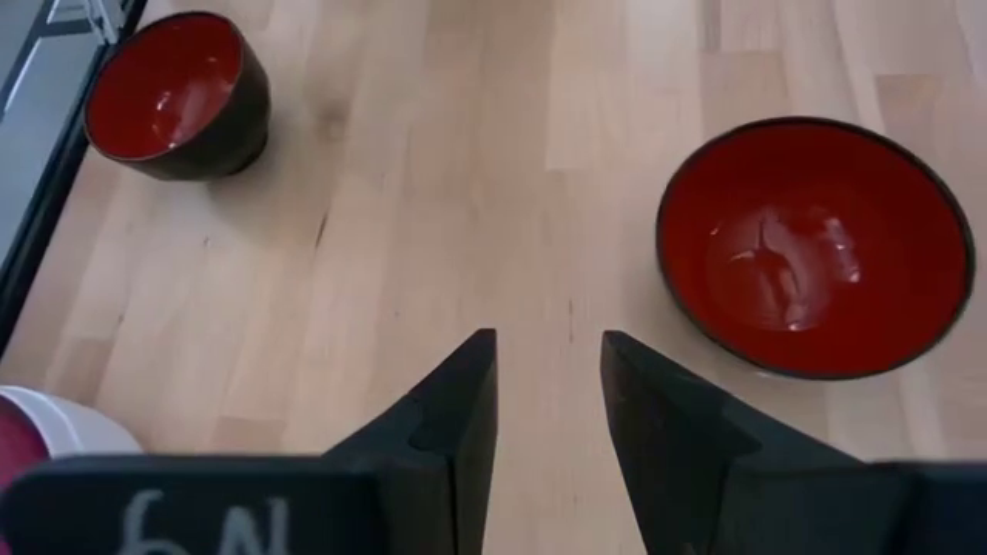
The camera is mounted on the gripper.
Advance the TCP 9cm along its approach direction: would it remain short of the small dark red bowl seen at <818, 256>?

yes

What distance separates the white bowl seen at <77, 430> from the camera in centimetres? Number only.

24.5

Sideways move to line up with the white bowl seen at <77, 430>, please. Give it in centimetres. Number only. Positive means left.

21.7

Measure the sideways offset of the small dark red bowl seen at <818, 256> from the jaws. Give it in centimetres. Number only. Count left as positive.

-14.3

